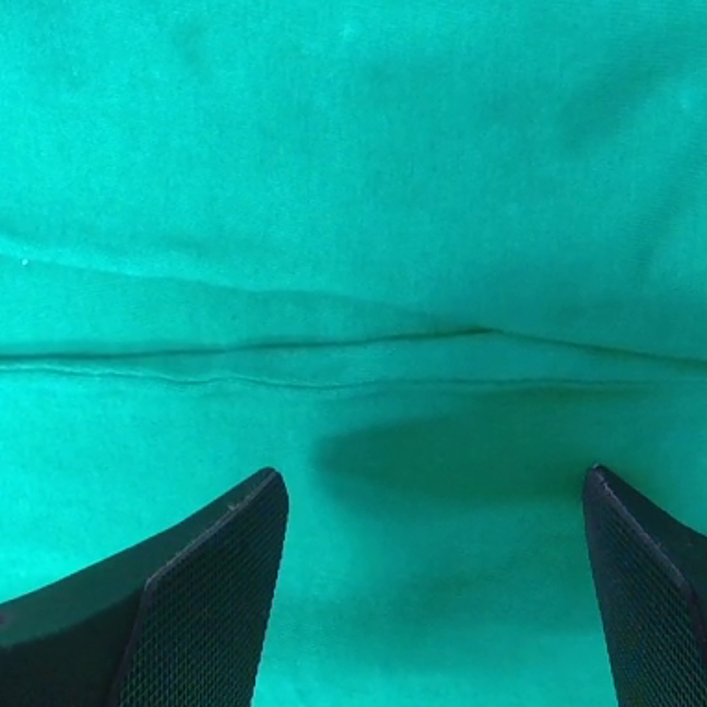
By how much should the gripper move forward to bring its tips level with the green fabric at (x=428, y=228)?
A: 13.6 centimeters
B: 6.8 centimeters
C: 3.4 centimeters
D: 1.7 centimeters

C

